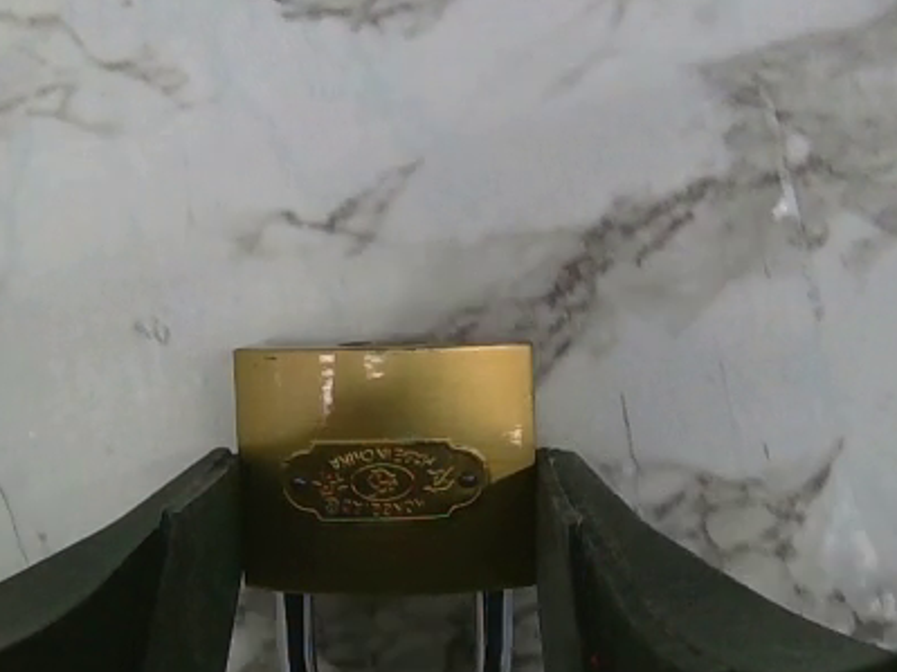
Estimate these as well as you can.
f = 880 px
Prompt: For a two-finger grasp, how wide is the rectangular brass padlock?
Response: 4.5 centimeters.

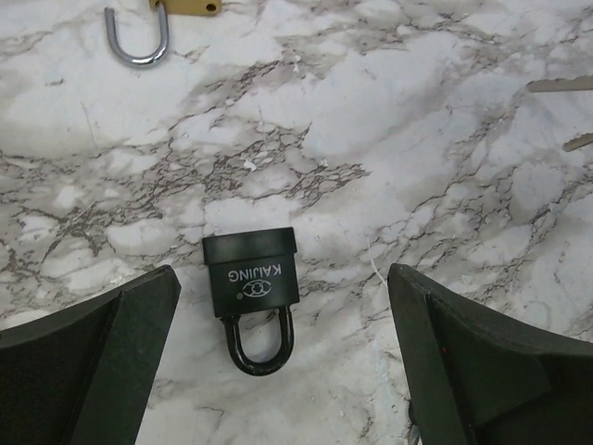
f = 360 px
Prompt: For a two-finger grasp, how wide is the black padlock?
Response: 5.0 centimeters.

